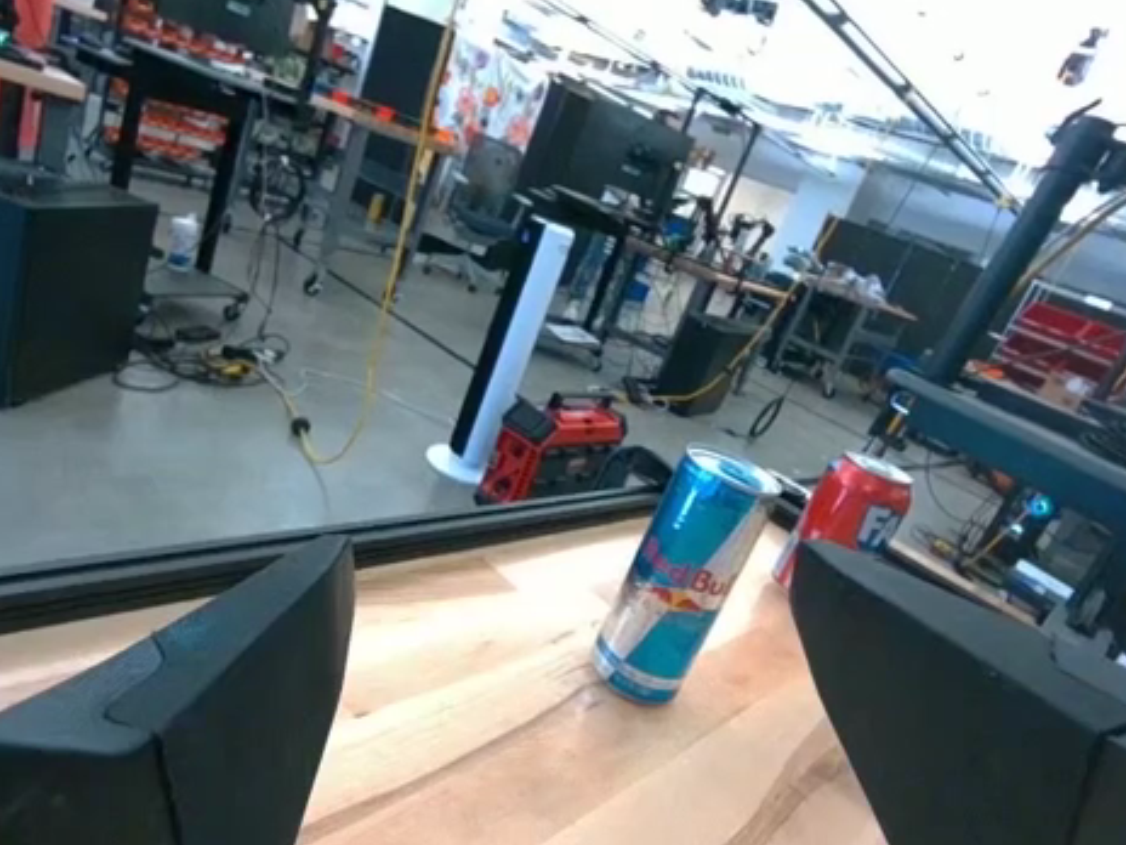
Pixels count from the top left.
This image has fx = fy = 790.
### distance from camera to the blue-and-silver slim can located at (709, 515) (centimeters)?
38.2 centimeters.

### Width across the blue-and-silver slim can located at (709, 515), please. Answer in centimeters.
4.8 centimeters.

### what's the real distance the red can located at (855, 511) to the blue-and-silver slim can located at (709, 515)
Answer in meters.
0.190 meters.

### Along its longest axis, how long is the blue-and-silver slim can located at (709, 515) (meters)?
0.139 meters.

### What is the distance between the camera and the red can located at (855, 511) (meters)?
0.518 meters.

